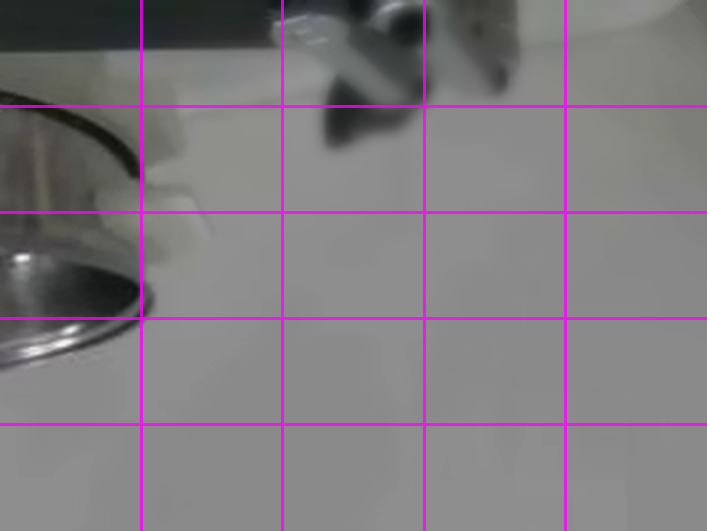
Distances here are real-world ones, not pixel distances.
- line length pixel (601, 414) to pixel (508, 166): 21.2 cm
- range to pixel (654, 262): 73.7 cm
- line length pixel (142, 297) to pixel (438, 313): 31.8 cm
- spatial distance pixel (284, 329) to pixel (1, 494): 27.5 cm
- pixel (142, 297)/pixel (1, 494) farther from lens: Pixel (1, 494)
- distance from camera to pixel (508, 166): 76.1 cm
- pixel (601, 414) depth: 70.4 cm
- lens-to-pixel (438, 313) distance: 72.7 cm
